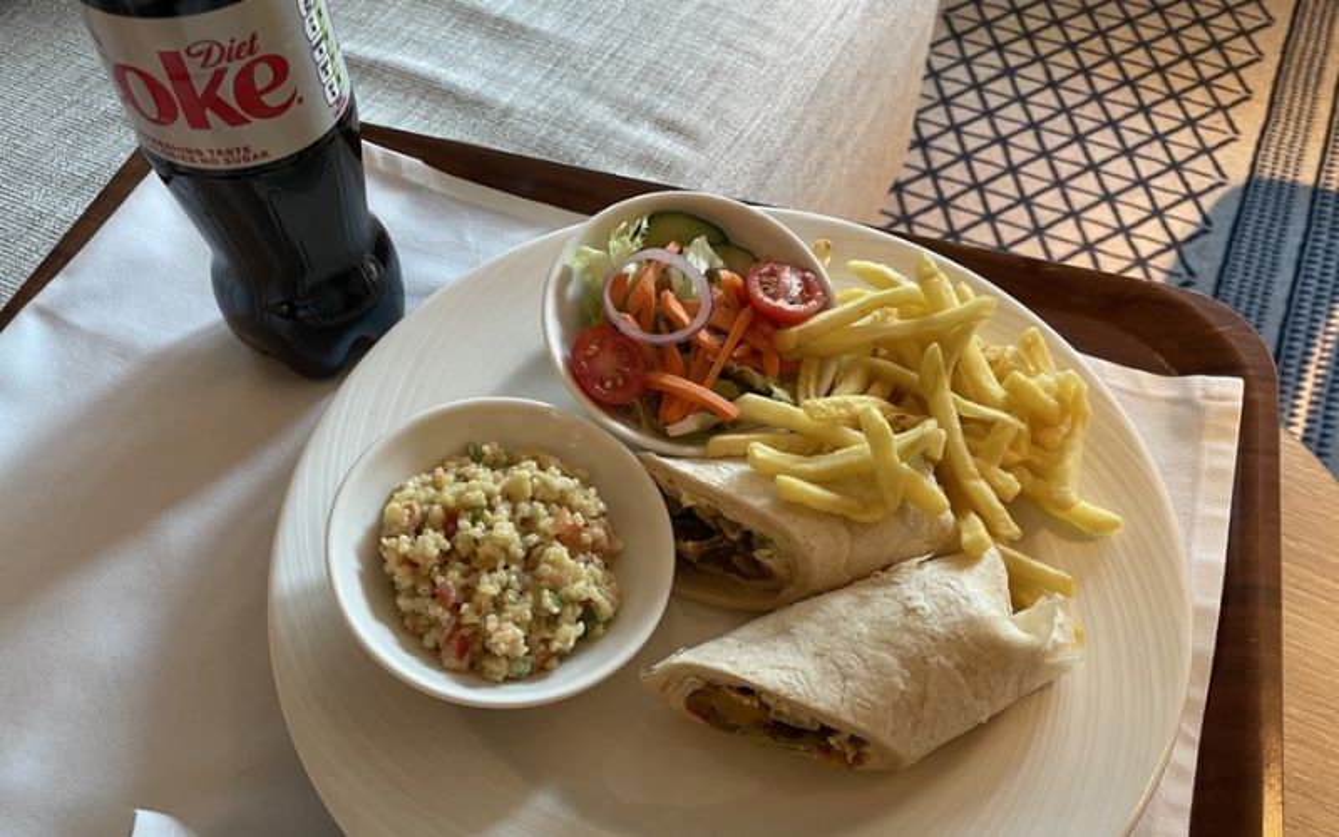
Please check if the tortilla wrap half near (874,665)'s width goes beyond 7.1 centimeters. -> No.
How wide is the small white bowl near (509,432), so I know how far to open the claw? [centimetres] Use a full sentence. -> To fit around the small white bowl near (509,432), the fingers should spread 10.6 centimeters.
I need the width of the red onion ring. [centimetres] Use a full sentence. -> Side to side, the width of the red onion ring is about 3.5 centimeters.
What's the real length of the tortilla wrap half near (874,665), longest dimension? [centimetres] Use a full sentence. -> In the real world, the longest dimension of the tortilla wrap half near (874,665) is about 12.3 centimeters.
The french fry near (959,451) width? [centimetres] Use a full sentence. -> The french fry near (959,451) has a width of 0.8 centimeters.
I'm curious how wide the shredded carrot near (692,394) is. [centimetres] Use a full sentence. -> Edge to edge, the shredded carrot near (692,394) spans 0.5 centimeters.
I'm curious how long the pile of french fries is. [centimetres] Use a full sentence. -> A ruler laid along the pile of french fries would read about 12.2 centimeters.
